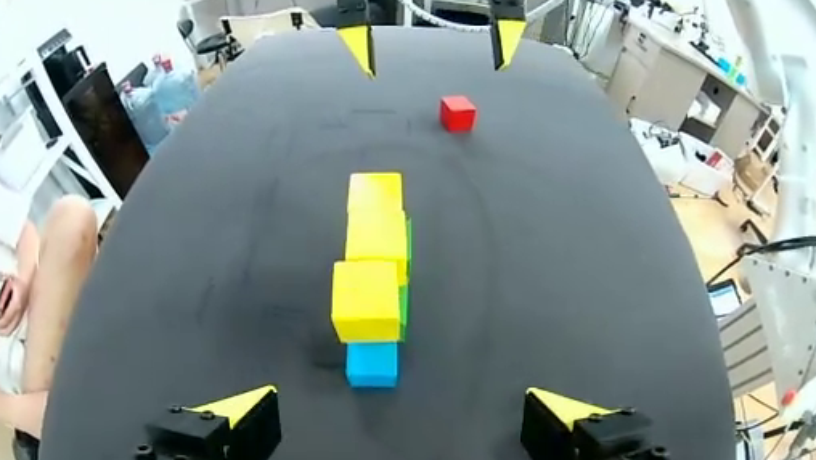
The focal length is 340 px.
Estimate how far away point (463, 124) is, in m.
0.358
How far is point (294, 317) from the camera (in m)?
0.243
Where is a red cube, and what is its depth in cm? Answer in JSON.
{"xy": [456, 108], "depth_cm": 34.0}
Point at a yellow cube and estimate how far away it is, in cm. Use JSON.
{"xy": [363, 303], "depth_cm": 15.2}
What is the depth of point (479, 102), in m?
0.405
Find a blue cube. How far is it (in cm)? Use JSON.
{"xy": [371, 367], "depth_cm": 19.5}
